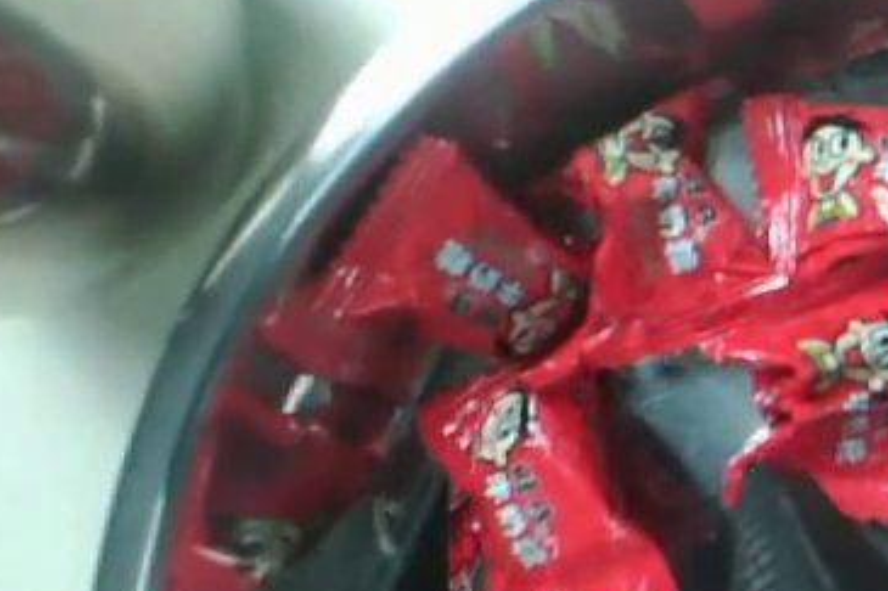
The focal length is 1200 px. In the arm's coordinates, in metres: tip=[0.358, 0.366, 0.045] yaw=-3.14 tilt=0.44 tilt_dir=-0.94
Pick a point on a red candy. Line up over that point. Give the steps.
Red candy: at (570, 563)
Going straight down, the gripper lands at: (690, 445)
Error right in the picture ≈ -0.014 m
Error up in the picture ≈ -0.014 m
Picture right, in the arm's axes = (cos(yaw), sin(yaw)) = (cos(-3.14), sin(-3.14)) = (-1.000, -0.002)
Picture up, in the arm's axes = (-sin(yaw), cos(yaw)) = (0.002, -1.000)
Move = error right * picture right + error up * picture up = -0.014 * (-1.000, -0.002) + (-0.014) * (0.002, -1.000) = (0.014, 0.014) m
Target = tip + move = (0.358, 0.366) + (0.014, 0.014) = (0.372, 0.380) m
Distance to move = sqrt(0.014^2 + 0.014^2) = 0.01980 m
Lined up already (within 0.02 m)? 0.01980 < 0.02, so yes
